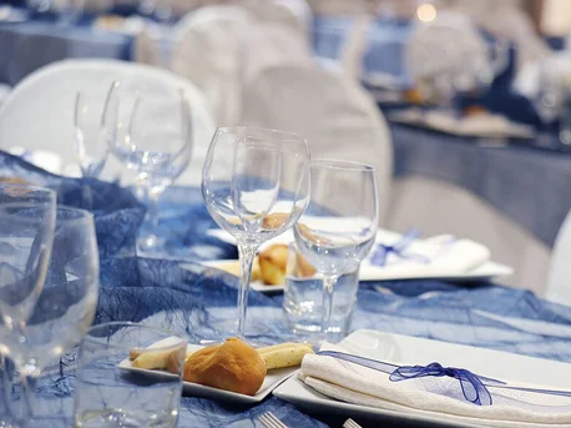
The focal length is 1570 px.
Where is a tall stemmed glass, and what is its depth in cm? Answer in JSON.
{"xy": [254, 192], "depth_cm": 138.2}
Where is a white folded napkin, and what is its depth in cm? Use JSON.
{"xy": [453, 398], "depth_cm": 127.0}
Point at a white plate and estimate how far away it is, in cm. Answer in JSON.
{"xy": [485, 368], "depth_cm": 142.2}
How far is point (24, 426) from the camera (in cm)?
113.9
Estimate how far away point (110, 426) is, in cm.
116.7
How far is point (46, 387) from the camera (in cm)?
127.3
